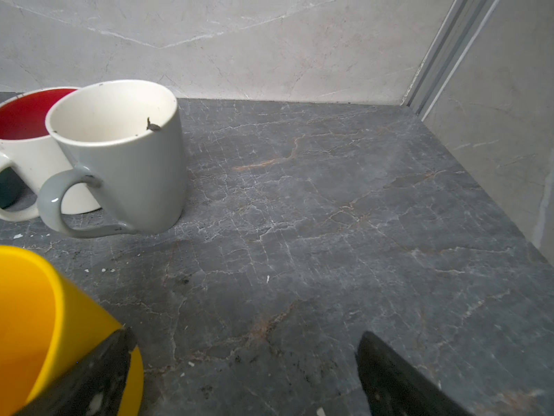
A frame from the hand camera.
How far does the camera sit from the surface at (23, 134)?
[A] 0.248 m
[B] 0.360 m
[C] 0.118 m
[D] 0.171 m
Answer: [D] 0.171 m
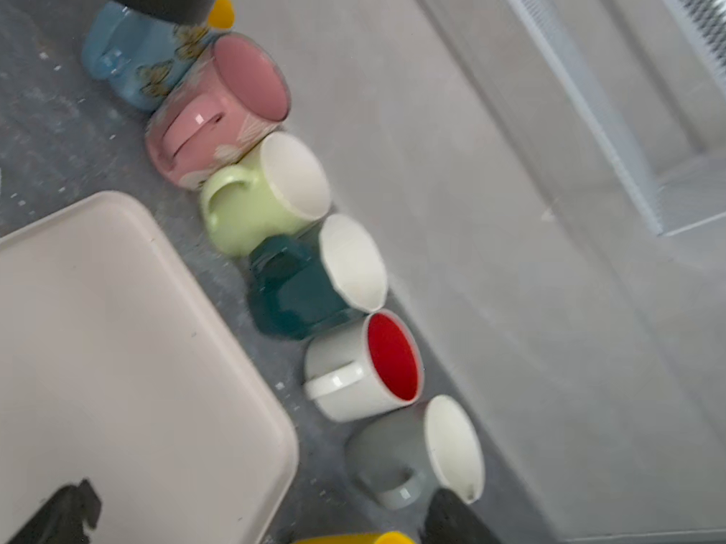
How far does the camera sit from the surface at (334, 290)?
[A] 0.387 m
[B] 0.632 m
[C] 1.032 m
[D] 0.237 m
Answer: [A] 0.387 m
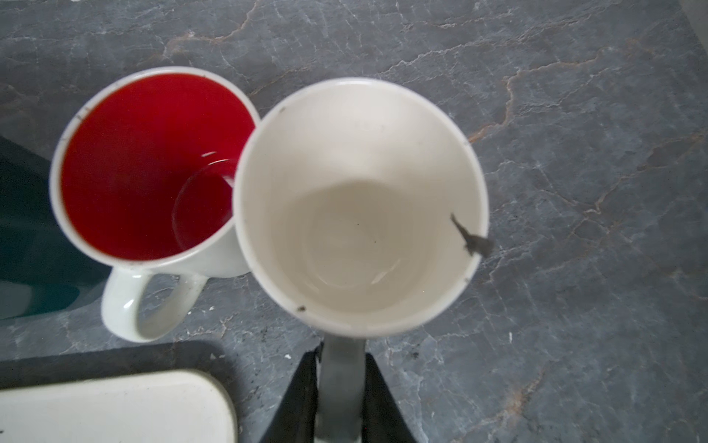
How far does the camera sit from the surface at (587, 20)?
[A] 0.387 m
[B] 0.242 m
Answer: [B] 0.242 m
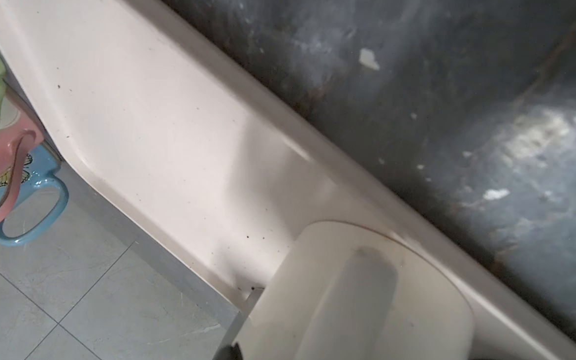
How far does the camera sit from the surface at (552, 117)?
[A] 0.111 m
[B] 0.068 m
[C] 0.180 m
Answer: [B] 0.068 m
